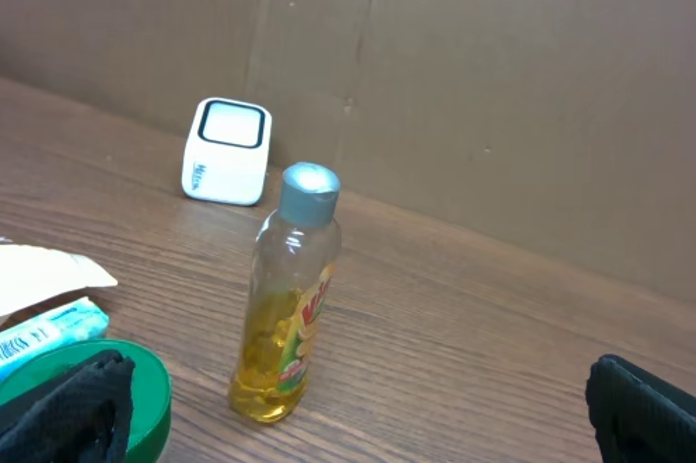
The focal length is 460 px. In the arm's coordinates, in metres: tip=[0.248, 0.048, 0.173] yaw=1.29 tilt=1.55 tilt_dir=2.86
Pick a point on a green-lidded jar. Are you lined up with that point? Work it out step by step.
Green-lidded jar: at (149, 425)
Spot straight below the gripper: below the picture
Offset right in the picture ≈ -0.066 m
Offset up in the picture ≈ 0.053 m
Picture right, in the arm's axes = (cos(yaw), sin(yaw)) = (cos(1.29), sin(1.29)) = (0.277, 0.961)
Picture up, in the arm's axes = (-sin(yaw), cos(yaw)) = (-0.961, 0.277)
Move = offset right × picture right + offset up × picture up = -0.066 × (0.277, 0.961) + 0.053 × (-0.961, 0.277) = (-0.069, -0.049) m
Target = tip + move = (0.248, 0.048) + (-0.069, -0.049) = (0.179, -0.001) m
Distance to move = √((-0.069)² + (-0.049)²) = 0.085 m
Lined up (within 0.02 m)? 0.085 ≥ 0.02, so no
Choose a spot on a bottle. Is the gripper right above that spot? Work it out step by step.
Bottle: at (298, 238)
Spot straight below the gripper: below the picture
Offset right in the picture ≈ -0.027 m
Offset up in the picture ≈ 0.138 m
Picture right, in the arm's axes = (cos(yaw), sin(yaw)) = (cos(1.29), sin(1.29)) = (0.277, 0.961)
Picture up, in the arm's axes = (-sin(yaw), cos(yaw)) = (-0.961, 0.277)
Move = offset right × picture right + offset up × picture up = -0.027 × (0.277, 0.961) + 0.138 × (-0.961, 0.277) = (-0.140, 0.012) m
Target = tip + move = (0.248, 0.048) + (-0.140, 0.012) = (0.108, 0.060) m
Distance to move = √((-0.140)² + 0.012²) = 0.141 m
Lined up (within 0.02 m)? 0.141 ≥ 0.02, so no
